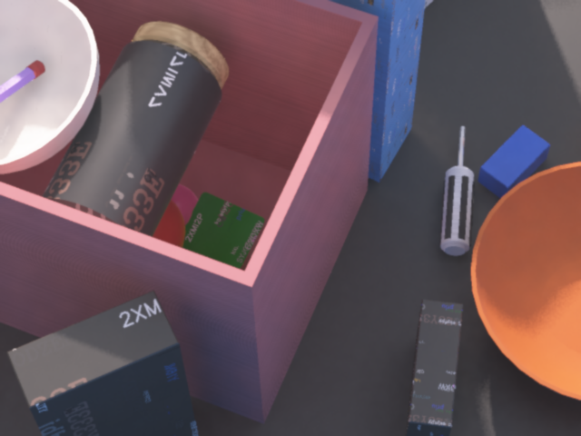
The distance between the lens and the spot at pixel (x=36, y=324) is 1.032 m.
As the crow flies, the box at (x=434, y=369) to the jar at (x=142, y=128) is 0.246 m.
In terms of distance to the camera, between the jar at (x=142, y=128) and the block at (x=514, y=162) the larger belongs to the block.
